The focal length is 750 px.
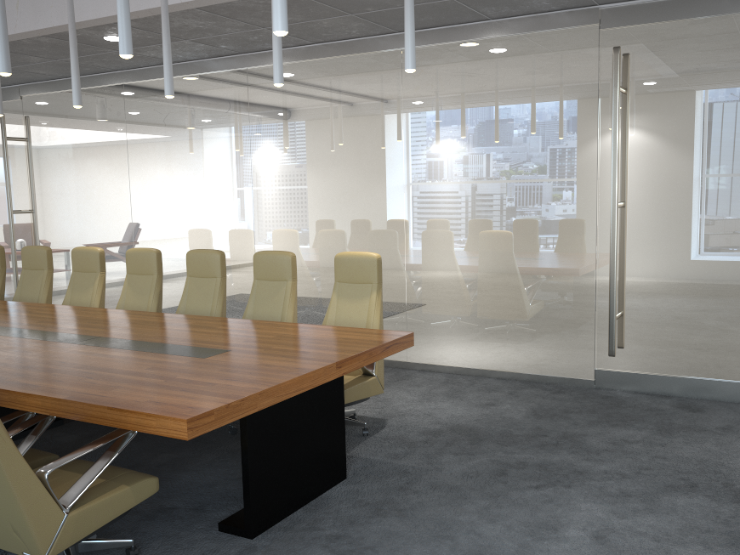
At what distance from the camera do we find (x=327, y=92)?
8.23 meters

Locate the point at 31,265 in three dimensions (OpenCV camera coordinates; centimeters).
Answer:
(-366, -13, 825)

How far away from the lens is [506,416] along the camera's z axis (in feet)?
20.7

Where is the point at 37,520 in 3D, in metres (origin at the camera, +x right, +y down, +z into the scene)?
(-1.48, 1.09, 3.38)

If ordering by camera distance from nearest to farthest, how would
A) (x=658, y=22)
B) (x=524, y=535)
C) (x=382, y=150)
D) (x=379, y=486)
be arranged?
(x=524, y=535), (x=379, y=486), (x=658, y=22), (x=382, y=150)

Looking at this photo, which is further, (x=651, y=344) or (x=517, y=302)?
(x=517, y=302)

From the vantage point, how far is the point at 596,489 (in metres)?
4.73

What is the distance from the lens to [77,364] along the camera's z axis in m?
4.62

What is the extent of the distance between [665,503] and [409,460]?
5.66ft

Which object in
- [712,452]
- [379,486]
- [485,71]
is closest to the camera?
[379,486]

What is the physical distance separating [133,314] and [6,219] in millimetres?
5788

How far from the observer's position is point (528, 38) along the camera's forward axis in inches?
279

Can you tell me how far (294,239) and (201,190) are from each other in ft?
4.87

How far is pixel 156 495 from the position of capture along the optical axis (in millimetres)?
4839

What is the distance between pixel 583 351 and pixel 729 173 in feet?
6.69

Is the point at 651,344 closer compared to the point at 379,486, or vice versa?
the point at 379,486

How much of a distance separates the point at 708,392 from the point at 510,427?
1989mm

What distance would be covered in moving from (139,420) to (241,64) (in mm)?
6038

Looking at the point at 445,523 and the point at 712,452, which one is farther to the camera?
the point at 712,452

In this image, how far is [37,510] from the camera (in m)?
3.39

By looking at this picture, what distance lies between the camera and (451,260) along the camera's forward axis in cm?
772

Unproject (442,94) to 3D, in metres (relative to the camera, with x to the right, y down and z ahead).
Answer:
(0.73, -1.83, 7.56)

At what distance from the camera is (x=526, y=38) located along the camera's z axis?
708 centimetres
